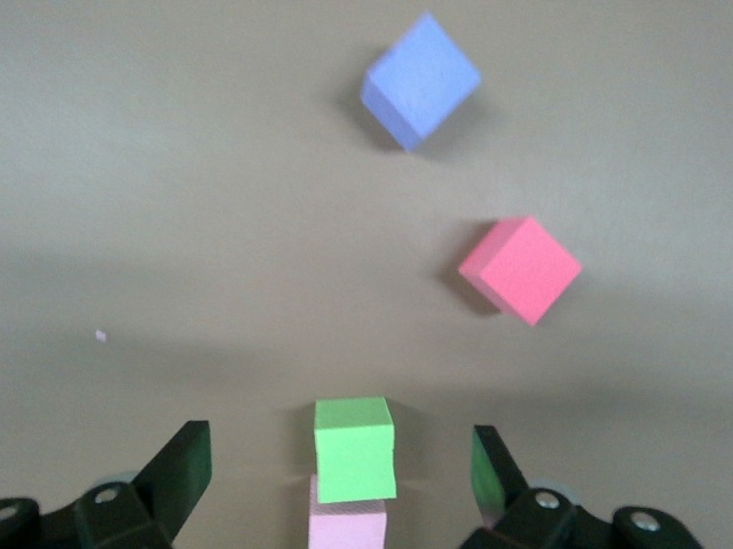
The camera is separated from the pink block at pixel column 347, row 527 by 337 mm.
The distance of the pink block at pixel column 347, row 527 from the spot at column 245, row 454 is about 110 mm.
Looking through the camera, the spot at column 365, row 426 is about 329 mm away.
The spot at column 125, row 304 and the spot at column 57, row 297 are 53 mm apart.
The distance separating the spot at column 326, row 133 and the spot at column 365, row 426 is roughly 235 mm.
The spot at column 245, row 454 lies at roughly 386 mm from the camera.
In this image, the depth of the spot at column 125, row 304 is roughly 364 mm.
